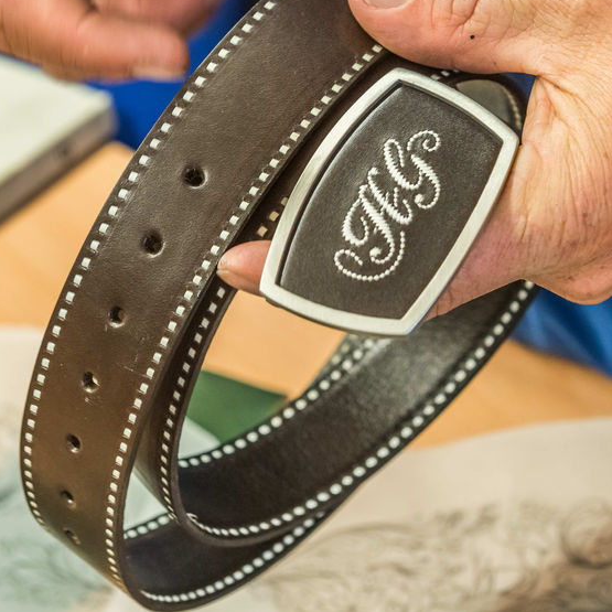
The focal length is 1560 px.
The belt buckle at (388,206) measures 4.4 cm across.
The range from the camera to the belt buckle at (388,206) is 38.0 cm.
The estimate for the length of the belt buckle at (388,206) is 6.6 cm.
